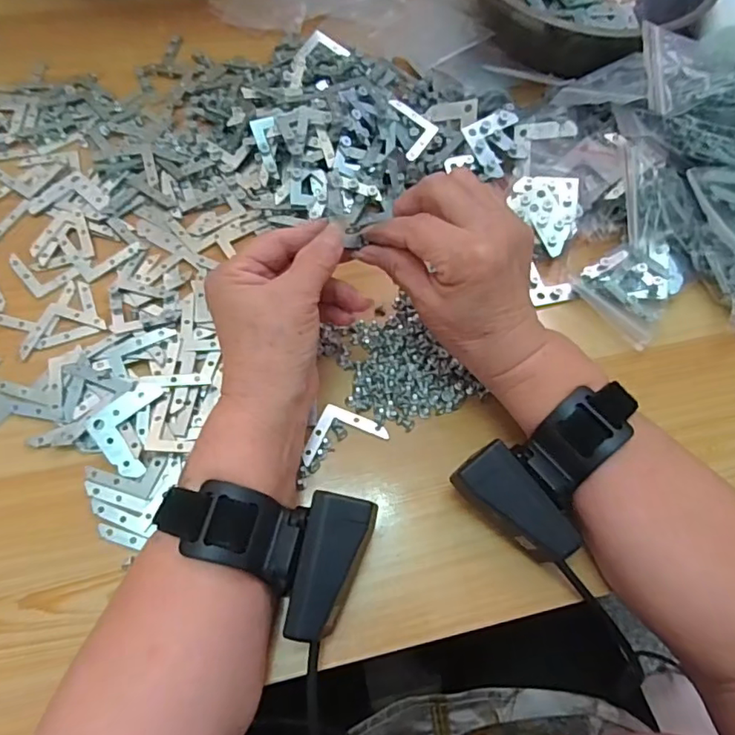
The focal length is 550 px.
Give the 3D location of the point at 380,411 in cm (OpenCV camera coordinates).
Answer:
(0.9, 2.8, 33.9)

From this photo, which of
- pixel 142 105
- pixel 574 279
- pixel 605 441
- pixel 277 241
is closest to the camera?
pixel 605 441

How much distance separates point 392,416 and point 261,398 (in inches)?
3.79

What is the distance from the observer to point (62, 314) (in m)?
0.37

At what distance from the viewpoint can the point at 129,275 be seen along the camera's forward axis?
38.4cm

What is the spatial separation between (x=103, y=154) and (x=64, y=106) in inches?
2.82

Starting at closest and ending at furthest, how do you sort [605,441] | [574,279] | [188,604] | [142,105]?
[188,604] → [605,441] → [574,279] → [142,105]

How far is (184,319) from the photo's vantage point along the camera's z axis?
364 mm

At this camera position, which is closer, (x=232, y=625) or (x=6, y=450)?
(x=232, y=625)

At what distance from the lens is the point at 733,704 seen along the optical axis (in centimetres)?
25.4

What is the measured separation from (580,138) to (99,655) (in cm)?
44.5

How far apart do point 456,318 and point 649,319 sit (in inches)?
6.51

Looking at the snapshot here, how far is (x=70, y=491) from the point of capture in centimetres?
32.0

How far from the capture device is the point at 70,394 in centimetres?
34.0

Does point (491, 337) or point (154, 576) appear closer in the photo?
point (154, 576)

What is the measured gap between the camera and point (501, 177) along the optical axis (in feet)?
1.40

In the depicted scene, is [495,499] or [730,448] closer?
[495,499]

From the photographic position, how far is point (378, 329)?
0.37 meters

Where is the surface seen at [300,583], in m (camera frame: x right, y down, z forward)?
(-0.031, 0.103, 0.259)

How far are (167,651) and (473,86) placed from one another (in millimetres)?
445

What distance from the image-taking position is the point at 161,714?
22.2 cm

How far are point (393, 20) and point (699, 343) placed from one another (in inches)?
15.16

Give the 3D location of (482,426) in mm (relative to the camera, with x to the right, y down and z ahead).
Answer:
(73, 37, 339)
